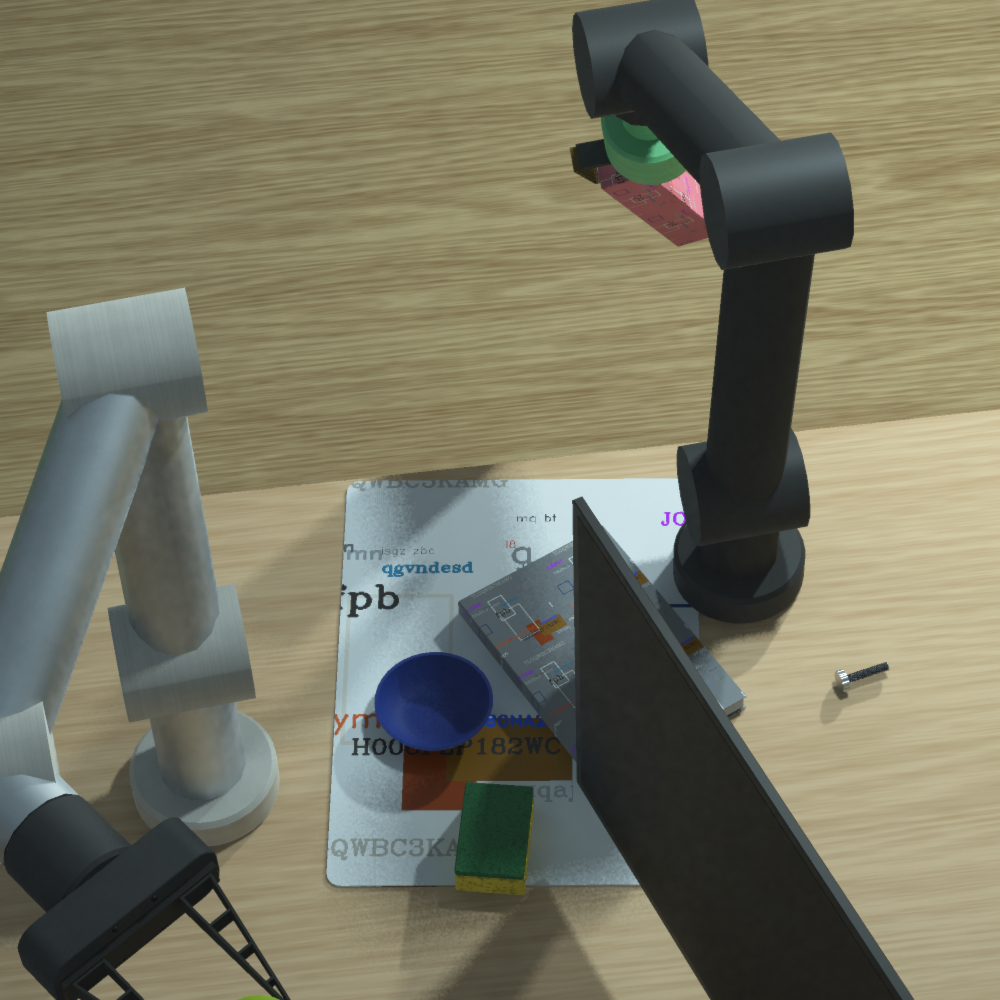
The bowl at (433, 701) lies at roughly 267cm from the camera.
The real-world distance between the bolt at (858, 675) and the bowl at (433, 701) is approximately 36cm.
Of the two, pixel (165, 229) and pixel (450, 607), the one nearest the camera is pixel (450, 607).
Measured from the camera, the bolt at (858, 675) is 267cm away.
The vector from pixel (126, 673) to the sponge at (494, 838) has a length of 34cm.
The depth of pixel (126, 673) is 243cm.
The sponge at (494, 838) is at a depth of 256cm.
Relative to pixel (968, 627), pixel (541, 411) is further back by 118cm.
